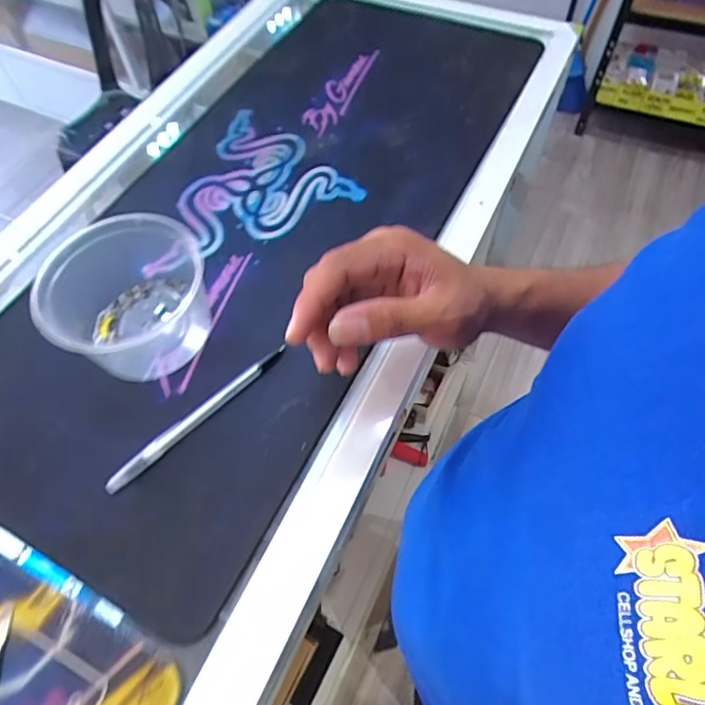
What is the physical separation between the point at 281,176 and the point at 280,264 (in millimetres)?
100

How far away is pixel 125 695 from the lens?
0.29 m

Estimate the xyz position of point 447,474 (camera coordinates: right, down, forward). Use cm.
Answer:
(6.6, 8.5, 35.8)

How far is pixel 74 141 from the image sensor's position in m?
1.38

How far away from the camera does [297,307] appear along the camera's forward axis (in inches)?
10.89

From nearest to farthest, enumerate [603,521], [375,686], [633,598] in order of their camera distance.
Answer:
[633,598]
[603,521]
[375,686]

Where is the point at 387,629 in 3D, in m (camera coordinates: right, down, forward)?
(0.083, 0.657, 1.221)

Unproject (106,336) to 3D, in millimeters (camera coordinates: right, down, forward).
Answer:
(-193, -13, 404)

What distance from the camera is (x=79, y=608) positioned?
31.2 cm

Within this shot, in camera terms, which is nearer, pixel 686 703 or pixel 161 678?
pixel 686 703

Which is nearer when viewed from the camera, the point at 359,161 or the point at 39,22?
the point at 359,161

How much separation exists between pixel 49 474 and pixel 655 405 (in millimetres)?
365

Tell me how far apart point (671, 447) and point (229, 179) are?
0.43 metres

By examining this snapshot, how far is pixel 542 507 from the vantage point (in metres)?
0.23

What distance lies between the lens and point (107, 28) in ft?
4.17

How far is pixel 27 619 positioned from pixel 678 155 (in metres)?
2.21

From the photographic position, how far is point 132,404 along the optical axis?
38.3cm

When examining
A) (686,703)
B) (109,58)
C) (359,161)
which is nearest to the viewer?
(686,703)

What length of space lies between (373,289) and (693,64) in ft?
6.65

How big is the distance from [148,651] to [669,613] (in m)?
0.28

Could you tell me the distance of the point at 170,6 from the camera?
111.5 centimetres

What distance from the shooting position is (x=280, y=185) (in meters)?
0.49

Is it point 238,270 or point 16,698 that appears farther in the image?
point 238,270
